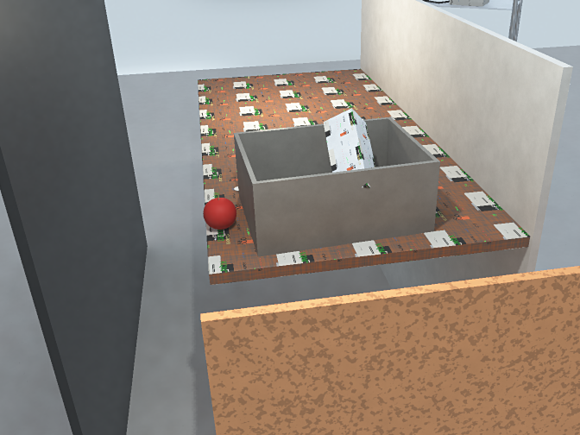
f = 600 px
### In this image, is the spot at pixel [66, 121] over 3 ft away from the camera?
yes

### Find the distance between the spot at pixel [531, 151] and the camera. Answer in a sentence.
I'd estimate 4.1 ft.

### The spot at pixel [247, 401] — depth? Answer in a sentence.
The spot at pixel [247, 401] sits about 3.3 ft away.

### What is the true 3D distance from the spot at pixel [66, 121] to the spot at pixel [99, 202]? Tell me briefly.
approx 1.2 ft

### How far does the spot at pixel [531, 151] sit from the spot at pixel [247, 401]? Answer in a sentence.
It's about 2.6 ft.

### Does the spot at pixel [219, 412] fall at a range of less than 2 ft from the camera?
no

